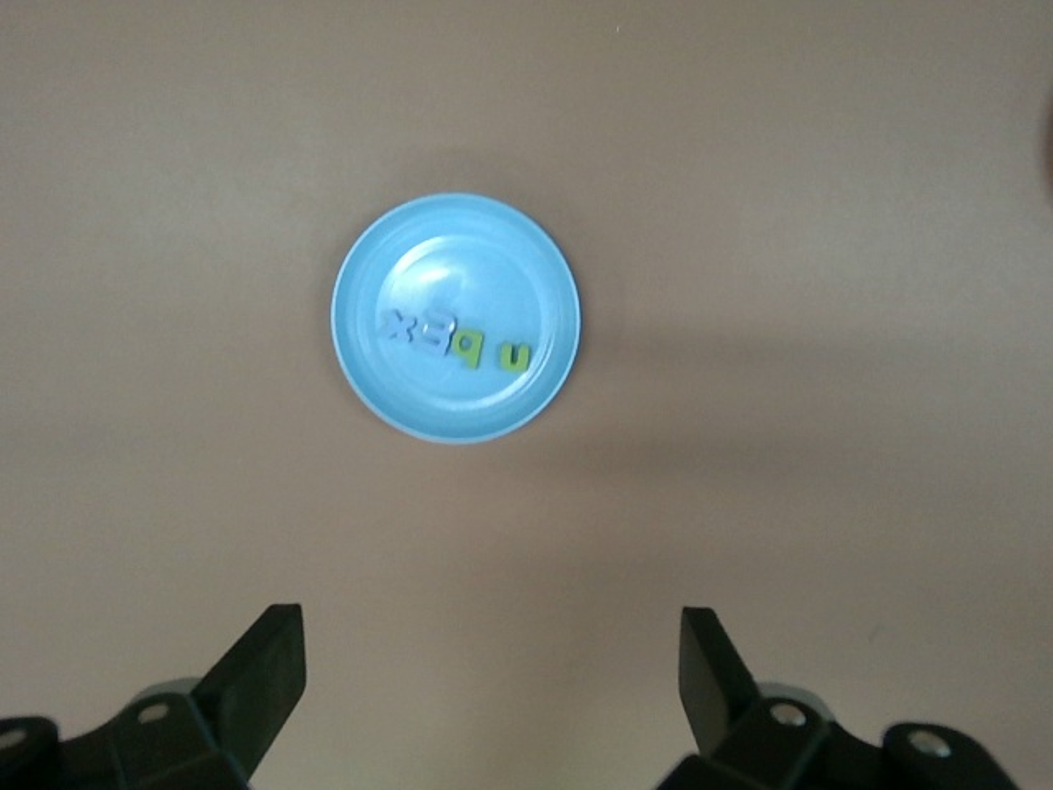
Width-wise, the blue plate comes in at 0.198 meters.
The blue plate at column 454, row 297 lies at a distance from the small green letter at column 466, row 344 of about 0.041 meters.
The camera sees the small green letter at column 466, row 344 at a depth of 0.537 meters.
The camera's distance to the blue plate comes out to 0.532 meters.
